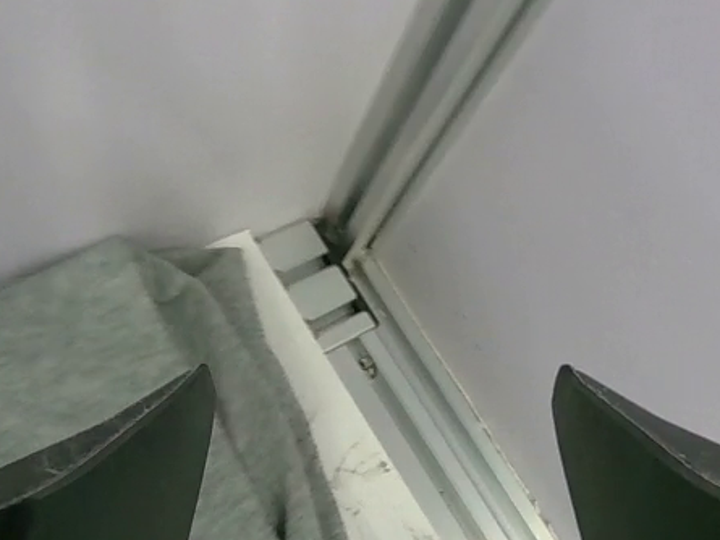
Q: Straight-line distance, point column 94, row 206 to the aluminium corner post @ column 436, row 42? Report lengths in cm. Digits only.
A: 13.2
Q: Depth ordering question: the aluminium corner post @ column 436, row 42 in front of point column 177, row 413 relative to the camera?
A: no
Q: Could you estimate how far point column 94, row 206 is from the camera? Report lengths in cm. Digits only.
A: 22.0
